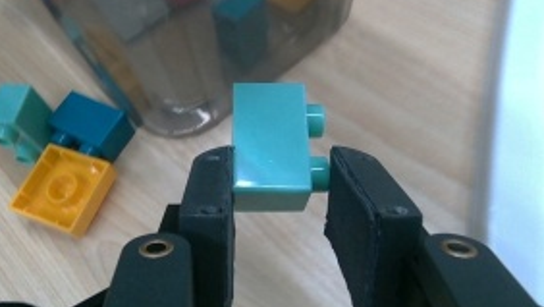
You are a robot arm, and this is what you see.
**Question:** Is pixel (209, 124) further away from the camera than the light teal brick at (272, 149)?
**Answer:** yes

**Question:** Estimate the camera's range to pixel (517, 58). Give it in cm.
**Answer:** 18.7 centimeters

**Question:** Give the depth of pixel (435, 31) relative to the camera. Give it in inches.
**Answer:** 8.3 inches

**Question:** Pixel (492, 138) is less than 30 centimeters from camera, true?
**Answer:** yes

